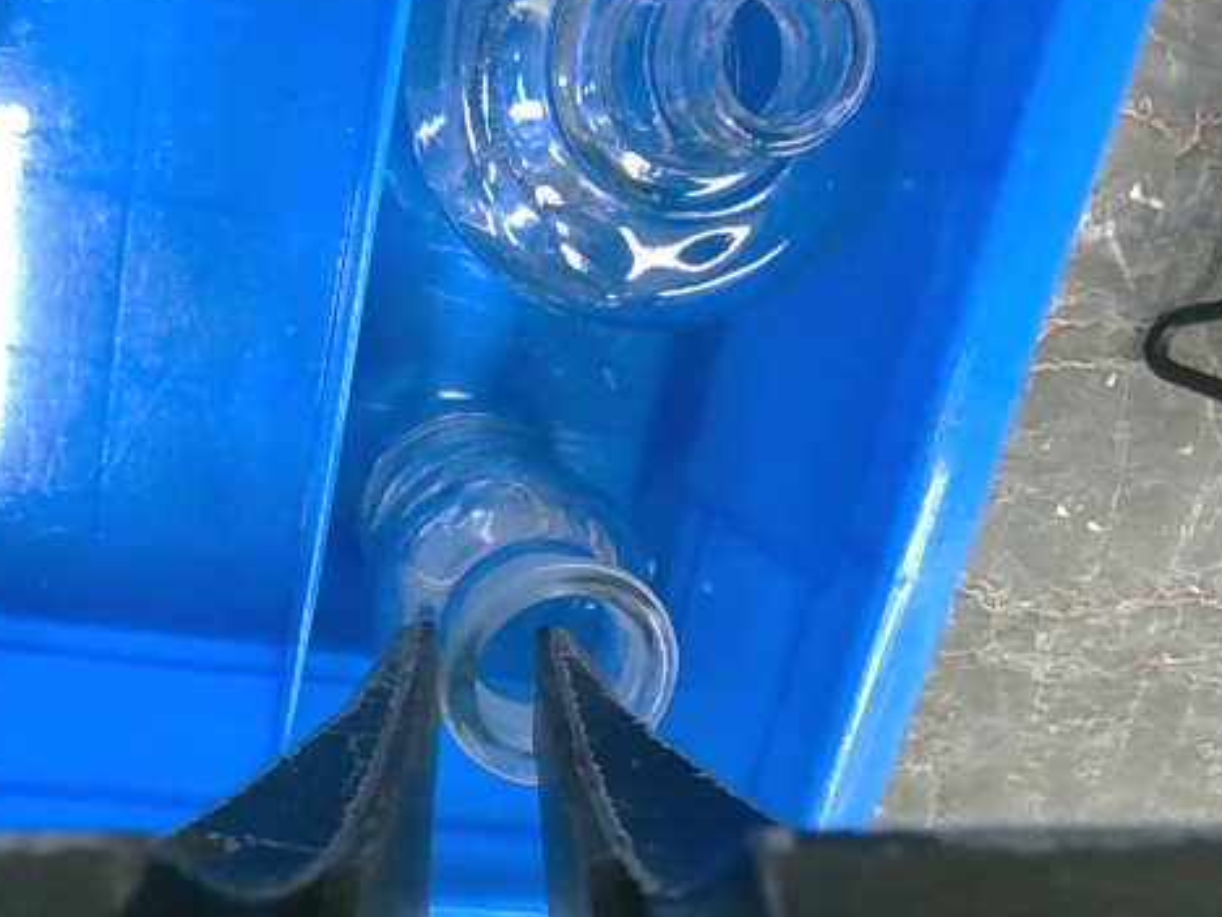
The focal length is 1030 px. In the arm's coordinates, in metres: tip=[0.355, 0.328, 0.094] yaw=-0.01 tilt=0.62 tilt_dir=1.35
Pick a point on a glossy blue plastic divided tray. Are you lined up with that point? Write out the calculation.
Glossy blue plastic divided tray: at (63, 270)
Going straight down, the gripper lands at: (488, 648)
Offset right in the picture ≈ -0.071 m
Offset up in the picture ≈ 0.052 m
Picture right, in the arm's axes = (cos(yaw), sin(yaw)) = (cos(-0.01), sin(-0.01)) = (1.000, -0.010)
Picture up, in the arm's axes = (-sin(yaw), cos(yaw)) = (0.010, 1.000)
Move = offset right · picture right + offset up · picture up = -0.071 · (1.000, -0.010) + 0.052 · (0.010, 1.000) = (-0.070, 0.053) m
Goal = tip + move = (0.355, 0.328) + (-0.070, 0.053) = (0.285, 0.381) m
Distance to move = √((-0.070)² + 0.053²) = 0.088 m
Lined up (within 0.02 m)? 0.088 ≥ 0.02, so no
